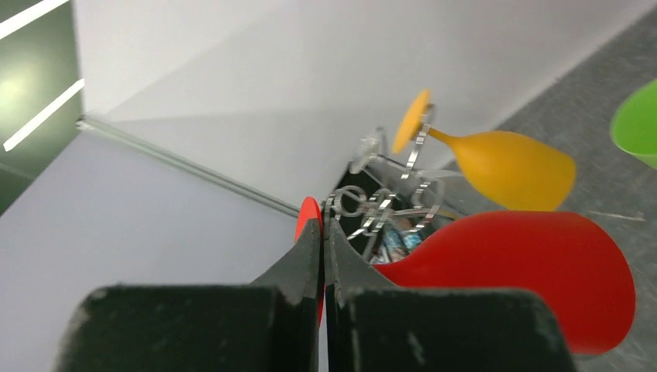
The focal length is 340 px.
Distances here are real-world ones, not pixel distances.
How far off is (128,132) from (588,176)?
3.697 ft

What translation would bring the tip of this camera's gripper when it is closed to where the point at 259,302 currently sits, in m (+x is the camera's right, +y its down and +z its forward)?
(-0.005, -0.005, -0.116)

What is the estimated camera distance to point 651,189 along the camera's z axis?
16.75 inches

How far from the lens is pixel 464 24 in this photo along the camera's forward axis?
2.041 feet

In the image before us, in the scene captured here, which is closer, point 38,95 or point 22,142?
point 22,142

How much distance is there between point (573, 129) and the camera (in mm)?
562

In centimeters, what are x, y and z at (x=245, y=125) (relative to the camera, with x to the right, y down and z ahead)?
(-22.1, -16.7, 91.6)

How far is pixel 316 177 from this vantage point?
1.034m

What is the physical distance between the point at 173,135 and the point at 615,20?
1043 mm

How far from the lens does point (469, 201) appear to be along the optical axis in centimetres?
71.9

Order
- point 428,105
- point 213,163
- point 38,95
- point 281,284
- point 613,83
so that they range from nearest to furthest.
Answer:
point 281,284 → point 428,105 → point 613,83 → point 213,163 → point 38,95

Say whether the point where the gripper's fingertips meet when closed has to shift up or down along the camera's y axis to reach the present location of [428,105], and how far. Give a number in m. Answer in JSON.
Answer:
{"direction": "up", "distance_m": 0.096}

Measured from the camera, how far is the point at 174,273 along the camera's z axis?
2.969 ft

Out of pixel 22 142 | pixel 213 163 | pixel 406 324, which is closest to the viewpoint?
pixel 406 324

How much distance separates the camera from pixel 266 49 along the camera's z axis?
2.391 ft

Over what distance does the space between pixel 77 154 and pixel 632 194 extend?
121.5cm

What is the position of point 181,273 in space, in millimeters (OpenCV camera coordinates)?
(-398, 236, 914)

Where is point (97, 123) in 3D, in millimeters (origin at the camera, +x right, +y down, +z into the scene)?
(-676, -187, 977)

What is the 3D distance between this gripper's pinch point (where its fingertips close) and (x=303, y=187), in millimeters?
937

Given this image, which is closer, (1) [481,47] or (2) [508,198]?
(2) [508,198]

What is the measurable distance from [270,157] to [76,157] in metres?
0.538

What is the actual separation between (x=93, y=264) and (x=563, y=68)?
113.2 cm

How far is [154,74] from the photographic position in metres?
0.827

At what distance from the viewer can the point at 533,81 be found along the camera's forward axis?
679 mm

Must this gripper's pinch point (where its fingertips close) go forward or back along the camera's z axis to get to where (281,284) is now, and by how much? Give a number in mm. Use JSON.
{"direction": "back", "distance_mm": 71}

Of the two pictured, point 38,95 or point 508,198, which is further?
point 38,95

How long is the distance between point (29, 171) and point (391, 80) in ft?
5.532
